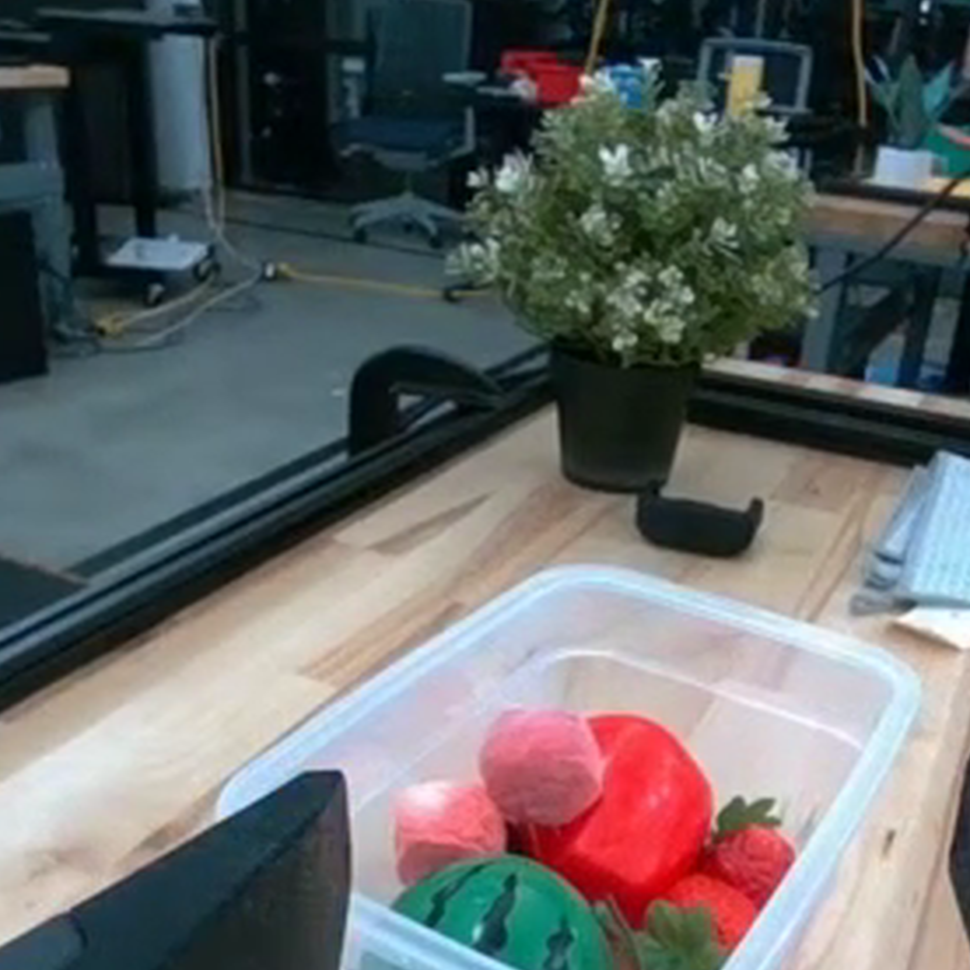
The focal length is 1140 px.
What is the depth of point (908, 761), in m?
0.431
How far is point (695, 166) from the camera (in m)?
0.545
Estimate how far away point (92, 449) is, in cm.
300.9
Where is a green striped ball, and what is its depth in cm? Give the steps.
Pixel: (502, 922)
Edge pixels: (437, 872), (616, 962)
Size in pixels = sqrt((616 - 437)^2 + (962 - 872)^2) = 200 px
Real size: about 4.6 cm
Depth = focal length * real size / size in pixels = 1140 * 4.6 / 200 = 26.2 cm
